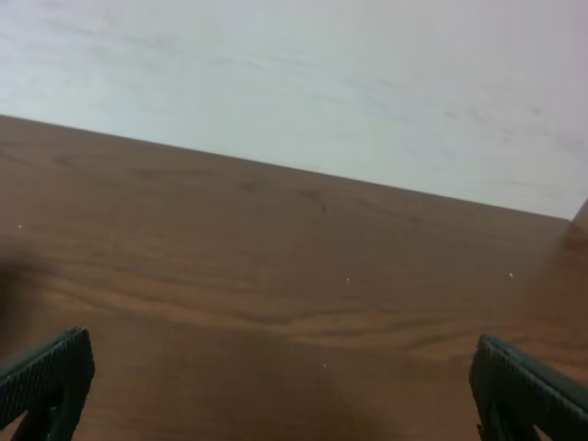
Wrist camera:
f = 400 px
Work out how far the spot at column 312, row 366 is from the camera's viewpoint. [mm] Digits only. 309
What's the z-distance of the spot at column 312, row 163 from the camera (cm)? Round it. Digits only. 62
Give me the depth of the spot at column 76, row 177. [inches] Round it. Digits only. 18
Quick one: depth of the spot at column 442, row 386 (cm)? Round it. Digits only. 32
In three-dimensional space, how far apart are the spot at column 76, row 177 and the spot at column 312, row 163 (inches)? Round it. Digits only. 13
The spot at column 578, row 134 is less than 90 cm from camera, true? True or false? True
